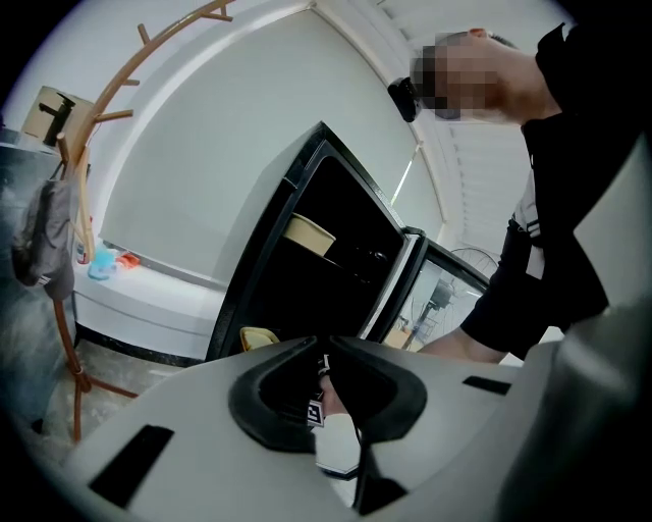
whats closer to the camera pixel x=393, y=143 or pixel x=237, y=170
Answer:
pixel x=237, y=170
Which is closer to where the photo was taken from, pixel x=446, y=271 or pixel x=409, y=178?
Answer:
pixel x=446, y=271
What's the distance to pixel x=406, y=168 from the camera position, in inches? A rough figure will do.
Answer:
54 inches
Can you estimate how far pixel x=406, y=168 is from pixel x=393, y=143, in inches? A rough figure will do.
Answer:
13 inches
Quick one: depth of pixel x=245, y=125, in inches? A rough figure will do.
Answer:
23 inches
